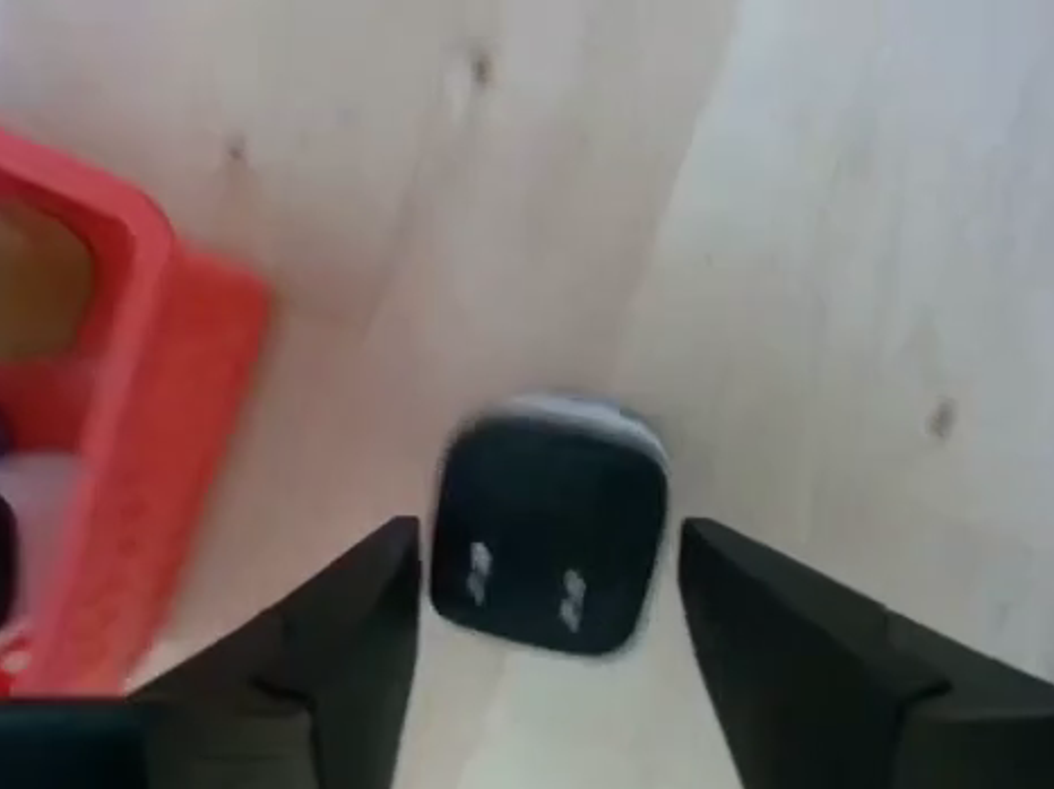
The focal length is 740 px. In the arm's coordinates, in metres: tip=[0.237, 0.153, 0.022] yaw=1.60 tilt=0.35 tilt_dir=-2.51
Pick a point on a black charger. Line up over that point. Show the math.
Black charger: pixel (555, 541)
Where the gripper would land: (548, 542)
Error right in the picture ≈ 0.002 m
Error up in the picture ≈ 0.002 m
Picture right, in the arm's axes = (cos(yaw), sin(yaw)) = (cos(1.60), sin(1.60)) = (-0.029, 1.000)
Picture up, in the arm's axes = (-sin(yaw), cos(yaw)) = (-1.000, -0.029)
Move = error right × picture right + error up × picture up = 0.002 × (-0.029, 1.000) + 0.002 × (-1.000, -0.029) = (-0.002, 0.002) m
New position = tip + move = (0.237, 0.153) + (-0.002, 0.002) = (0.235, 0.155) m
Length of the move = √((-0.002)² + 0.002²) = 0.003 m
Lined up before moving (within 0.02 m)? 0.003 < 0.02, so yes
